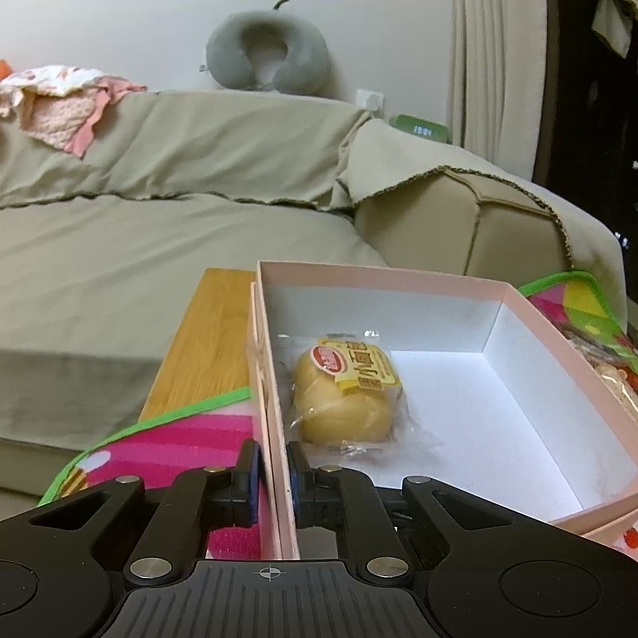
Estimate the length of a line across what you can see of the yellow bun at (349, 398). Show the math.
Real span ≈ 4.7 cm
Edges: (294, 398), (387, 398)
Apparent span = 387 − 294 = 93 px
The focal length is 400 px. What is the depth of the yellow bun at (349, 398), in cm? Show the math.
Depth = focal length × real span ÷ apparent span = 400 × 4.7 ÷ 93 = 20.2 cm
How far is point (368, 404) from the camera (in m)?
0.193
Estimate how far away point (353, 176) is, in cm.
73.2
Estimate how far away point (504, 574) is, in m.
0.051
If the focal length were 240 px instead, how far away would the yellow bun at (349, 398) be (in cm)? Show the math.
Depth = focal length × real span ÷ apparent span = 240 × 4.7 ÷ 93 = 12.1 cm
